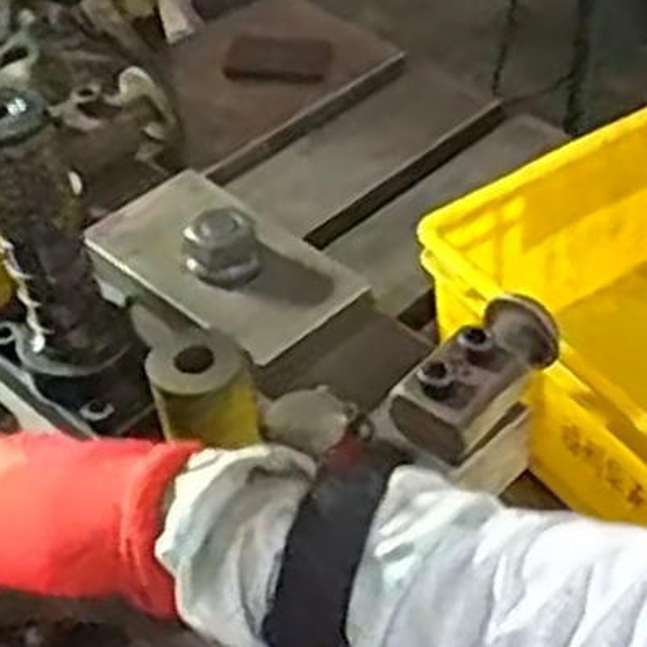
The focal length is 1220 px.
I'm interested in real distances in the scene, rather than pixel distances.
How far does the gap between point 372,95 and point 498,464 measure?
52.4 cm

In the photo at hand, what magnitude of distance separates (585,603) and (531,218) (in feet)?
1.567

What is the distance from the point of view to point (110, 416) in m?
0.604

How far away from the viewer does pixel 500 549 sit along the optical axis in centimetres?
34.4

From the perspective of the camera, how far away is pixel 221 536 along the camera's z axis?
0.358 meters

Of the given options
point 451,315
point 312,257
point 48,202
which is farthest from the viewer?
point 451,315

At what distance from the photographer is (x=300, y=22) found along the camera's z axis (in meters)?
1.126

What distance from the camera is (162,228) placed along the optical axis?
0.704 metres

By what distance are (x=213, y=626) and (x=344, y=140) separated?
0.722 metres

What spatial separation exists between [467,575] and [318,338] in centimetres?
30.8

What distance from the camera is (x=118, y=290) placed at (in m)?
0.716

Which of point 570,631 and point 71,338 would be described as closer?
point 570,631

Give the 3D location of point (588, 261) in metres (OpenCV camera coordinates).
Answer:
(0.189, -0.045, 0.853)

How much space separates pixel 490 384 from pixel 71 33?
0.528m

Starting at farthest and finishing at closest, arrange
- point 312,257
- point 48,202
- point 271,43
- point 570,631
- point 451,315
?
point 271,43 → point 451,315 → point 312,257 → point 48,202 → point 570,631

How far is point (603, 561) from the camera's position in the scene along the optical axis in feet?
1.095

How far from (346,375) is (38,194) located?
7.10 inches

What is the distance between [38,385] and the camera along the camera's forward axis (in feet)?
2.046

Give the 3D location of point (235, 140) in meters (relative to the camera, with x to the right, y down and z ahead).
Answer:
(-0.074, -0.159, 1.091)

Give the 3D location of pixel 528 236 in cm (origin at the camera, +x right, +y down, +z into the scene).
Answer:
(13.3, -5.6, 78.3)

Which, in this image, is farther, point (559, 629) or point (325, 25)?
point (325, 25)

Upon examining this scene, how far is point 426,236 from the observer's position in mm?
721

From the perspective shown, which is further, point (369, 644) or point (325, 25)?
point (325, 25)
